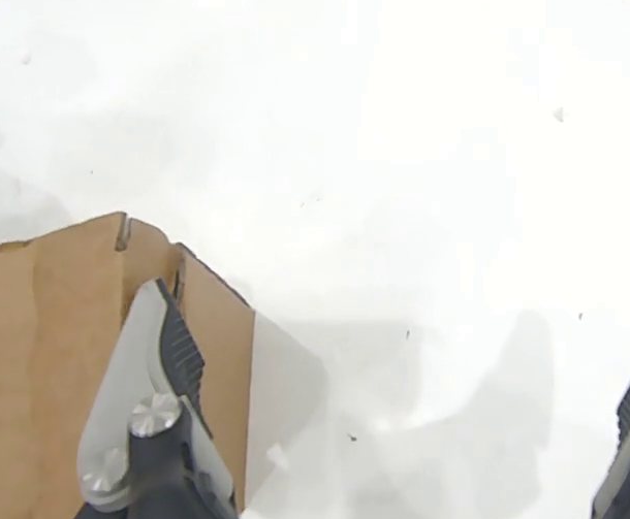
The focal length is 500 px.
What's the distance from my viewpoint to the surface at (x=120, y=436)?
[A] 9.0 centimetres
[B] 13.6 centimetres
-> A
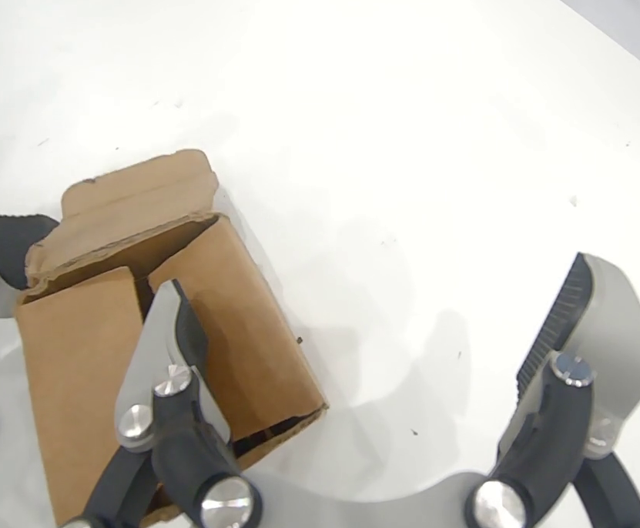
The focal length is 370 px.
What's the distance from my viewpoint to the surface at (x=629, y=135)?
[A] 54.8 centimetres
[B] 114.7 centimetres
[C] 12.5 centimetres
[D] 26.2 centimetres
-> D
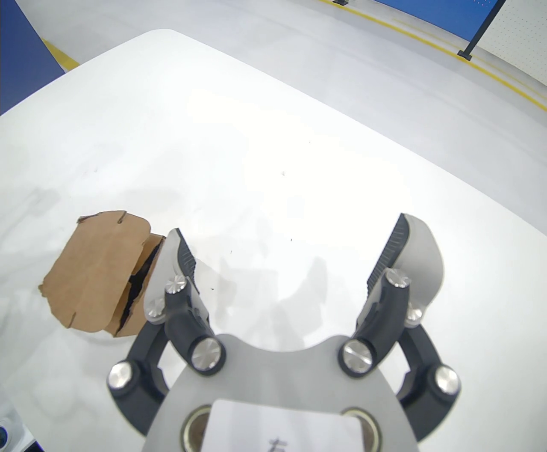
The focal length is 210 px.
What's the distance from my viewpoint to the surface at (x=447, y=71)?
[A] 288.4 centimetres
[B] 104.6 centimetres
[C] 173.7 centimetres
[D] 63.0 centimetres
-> C
